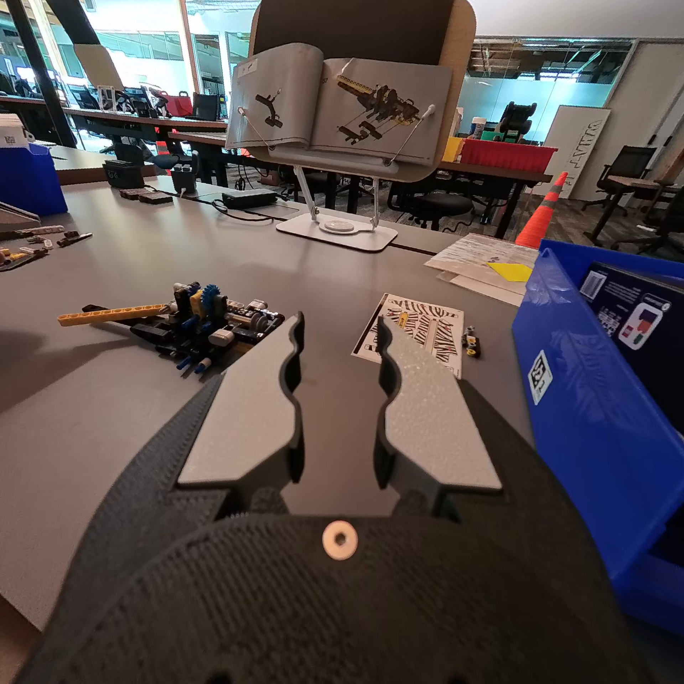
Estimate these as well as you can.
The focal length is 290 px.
Say whether pixel column 444, row 387 is located less than 0.11 meters from the camera that shot this. Write 1 for yes and 0 for no.
1
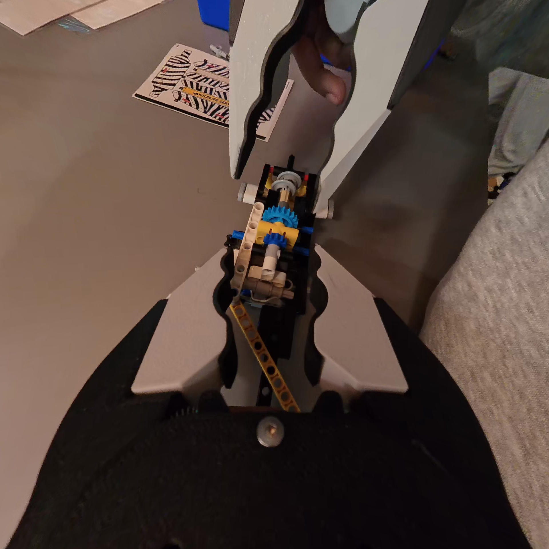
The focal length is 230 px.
Say whether pixel column 372, row 157 is located less than 0.5 meters from the camera that shot this. Write 1 for yes and 0 for no.
1
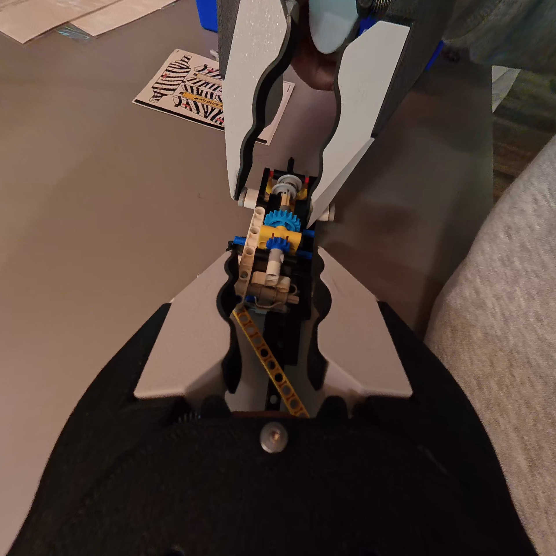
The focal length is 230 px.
Say whether pixel column 248, row 80 is located less than 0.09 meters from the camera that shot this. Write 1 for yes and 0 for no.
0
